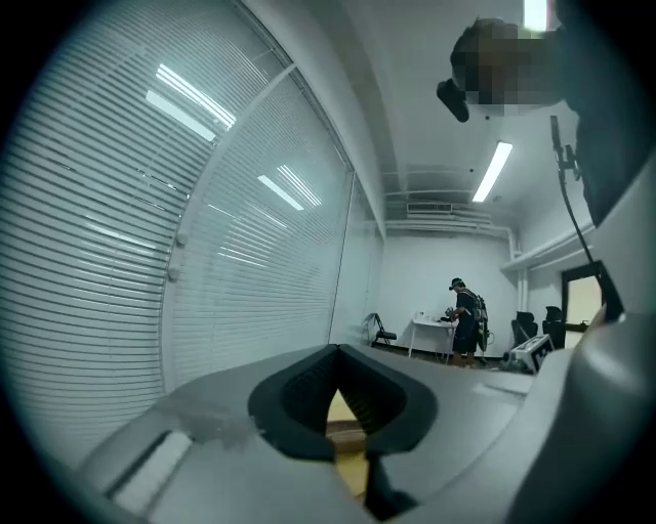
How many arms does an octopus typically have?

Eight arms.

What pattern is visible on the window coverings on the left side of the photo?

The window coverings show a pattern of many narrow, parallel slats.

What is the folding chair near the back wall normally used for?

Sitting.

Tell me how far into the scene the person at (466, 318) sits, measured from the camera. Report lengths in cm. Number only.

194

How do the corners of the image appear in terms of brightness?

The corners of the image are dark, forming a black border around a rounded view.

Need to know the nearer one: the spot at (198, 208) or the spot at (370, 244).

spot at (198, 208)

